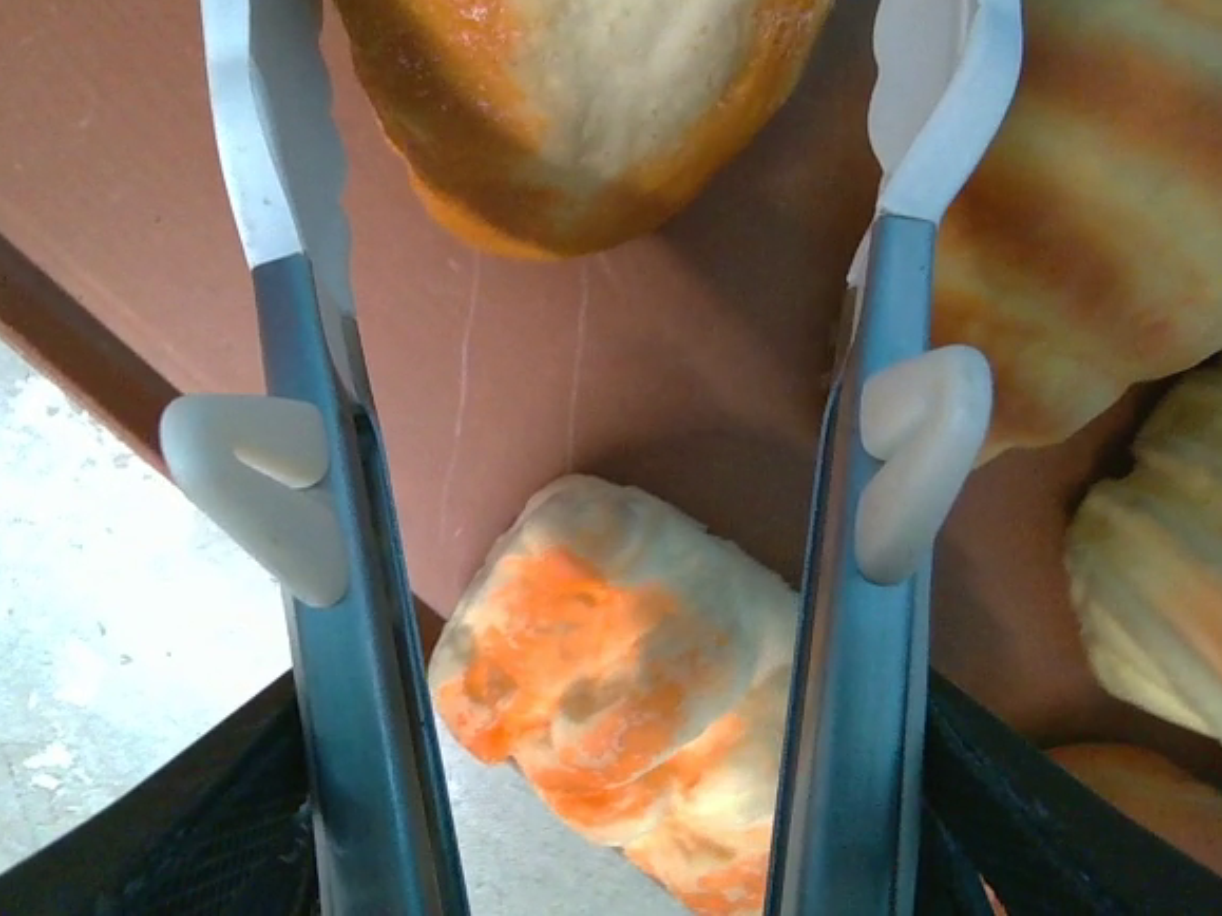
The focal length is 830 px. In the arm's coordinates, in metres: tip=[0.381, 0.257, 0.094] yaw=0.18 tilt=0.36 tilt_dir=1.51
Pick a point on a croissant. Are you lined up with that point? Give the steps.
Croissant: pixel (1111, 180)
Going straight down, the gripper lands at: (585, 573)
Error right in the picture ≈ 0.082 m
Error up in the picture ≈ 0.062 m
Picture right, in the arm's axes = (cos(yaw), sin(yaw)) = (cos(0.18), sin(0.18)) = (0.984, 0.179)
Picture up, in the arm's axes = (-sin(yaw), cos(yaw)) = (-0.179, 0.984)
Move = error right × picture right + error up × picture up = 0.082 × (0.984, 0.179) + 0.062 × (-0.179, 0.984) = (0.070, 0.076) m
Target = tip + move = (0.381, 0.257) + (0.070, 0.076) = (0.451, 0.333) m
Length of the move = √(0.070² + 0.076²) = 0.103 m
Lined up (within 0.02 m)? 0.103 ≥ 0.02, so no
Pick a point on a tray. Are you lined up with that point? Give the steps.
Tray: pixel (89, 138)
Going straight down, the gripper lands at: (585, 573)
Error right in the picture ≈ -0.093 m
Error up in the picture ≈ 0.077 m
Picture right, in the arm's axes = (cos(yaw), sin(yaw)) = (cos(0.18), sin(0.18)) = (0.984, 0.179)
Picture up, in the arm's axes = (-sin(yaw), cos(yaw)) = (-0.179, 0.984)
Move = error right × picture right + error up × picture up = -0.093 × (0.984, 0.179) + 0.077 × (-0.179, 0.984) = (-0.105, 0.059) m
Target = tip + move = (0.381, 0.257) + (-0.105, 0.059) = (0.276, 0.316) m
Length of the move = √((-0.105)² + 0.059²) = 0.120 m
Lined up (within 0.02 m)? 0.120 ≥ 0.02, so no
